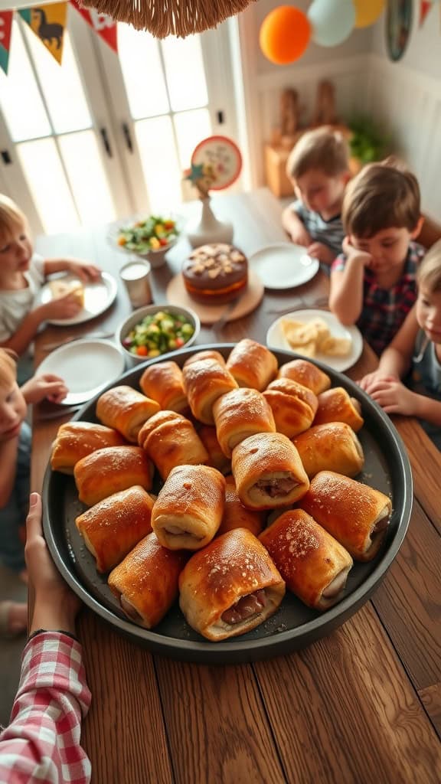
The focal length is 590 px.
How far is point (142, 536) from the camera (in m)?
0.956
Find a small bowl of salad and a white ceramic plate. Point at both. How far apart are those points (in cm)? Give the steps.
Small bowl of salad: at (158, 331), depth ≈ 140.6 cm
White ceramic plate: at (334, 328), depth ≈ 143.4 cm
Offset across the image ≈ 42.3 cm
Depth offset = 143.4 - 140.6 = 2.8 cm
Total distance = sqrt(offset across the image^2 + depth offset^2) = sqrt(42.3^2 + 2.8^2) = 42.4 cm
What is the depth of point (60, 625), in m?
0.936
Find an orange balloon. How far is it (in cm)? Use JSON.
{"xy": [285, 34], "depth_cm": 208.8}
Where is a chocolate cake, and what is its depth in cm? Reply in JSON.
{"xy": [215, 272], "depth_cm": 149.1}
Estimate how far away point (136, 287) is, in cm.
154.3
